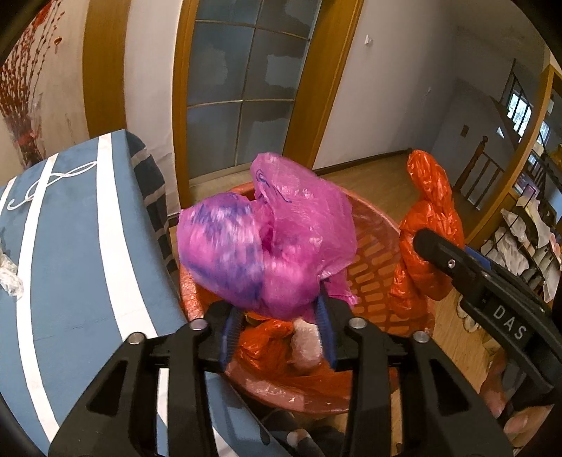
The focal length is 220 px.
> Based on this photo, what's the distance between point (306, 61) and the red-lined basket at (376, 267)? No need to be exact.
150 centimetres
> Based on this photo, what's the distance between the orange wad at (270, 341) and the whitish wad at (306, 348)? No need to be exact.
6 centimetres
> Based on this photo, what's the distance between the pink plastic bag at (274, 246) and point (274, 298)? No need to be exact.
2 centimetres
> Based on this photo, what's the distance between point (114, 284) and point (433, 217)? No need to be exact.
24 centimetres
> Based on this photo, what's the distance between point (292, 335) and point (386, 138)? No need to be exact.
257 centimetres
